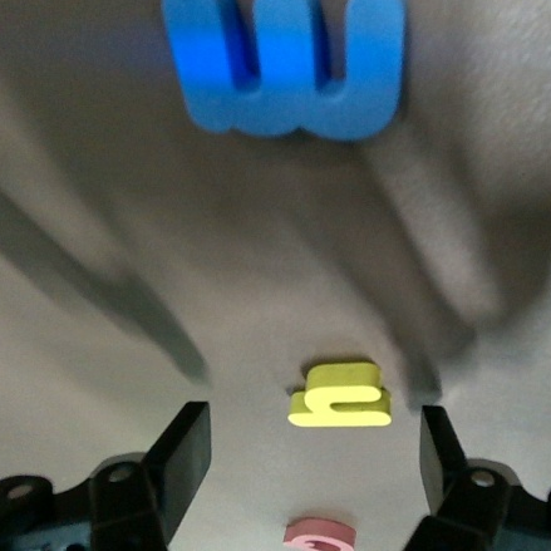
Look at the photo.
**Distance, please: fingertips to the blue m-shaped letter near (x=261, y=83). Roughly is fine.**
0.12 m

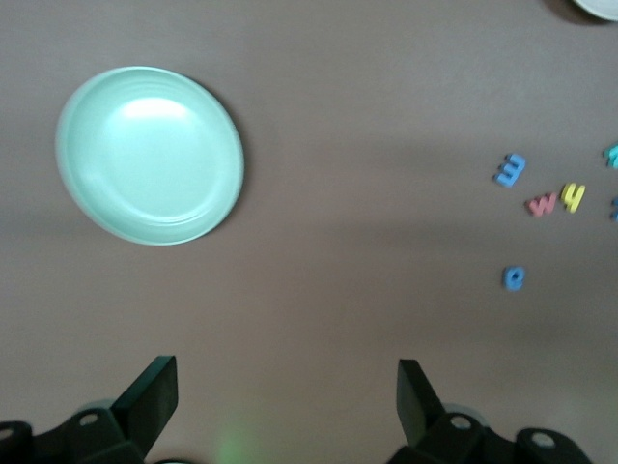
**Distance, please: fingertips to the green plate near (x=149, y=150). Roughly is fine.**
0.37 m

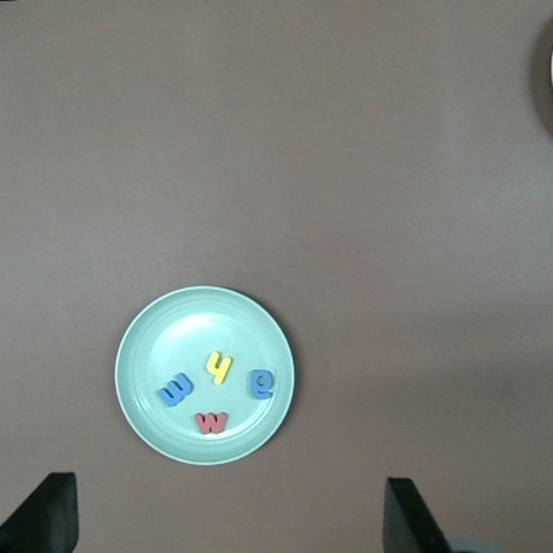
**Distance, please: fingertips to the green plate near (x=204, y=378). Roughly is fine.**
0.44 m

